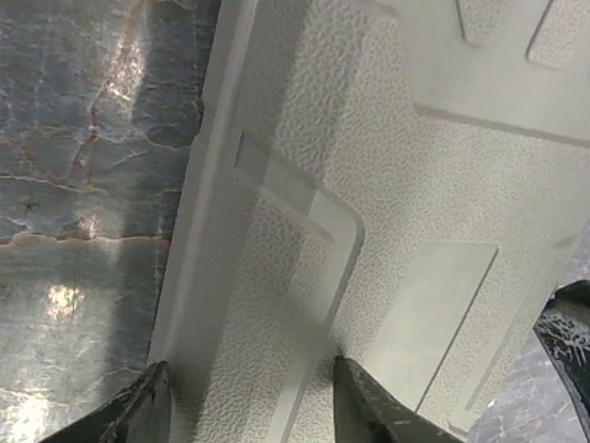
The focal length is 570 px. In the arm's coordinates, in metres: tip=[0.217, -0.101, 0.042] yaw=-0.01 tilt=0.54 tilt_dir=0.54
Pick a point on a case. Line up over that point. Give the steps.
Case: at (424, 168)
Spot straight below the gripper: (250, 375)
Offset right in the picture ≈ 0.037 m
Offset up in the picture ≈ 0.054 m
Picture right, in the arm's axes = (cos(yaw), sin(yaw)) = (cos(-0.01), sin(-0.01)) = (1.000, -0.010)
Picture up, in the arm's axes = (-sin(yaw), cos(yaw)) = (0.010, 1.000)
Move = offset right * picture right + offset up * picture up = 0.037 * (1.000, -0.010) + 0.054 * (0.010, 1.000) = (0.038, 0.054) m
Target = tip + move = (0.217, -0.101) + (0.038, 0.054) = (0.255, -0.047) m
Distance to move = sqrt(0.038^2 + 0.054^2) = 0.066 m
Lined up to begin with (within 0.02 m)? 0.066 >= 0.02, so no
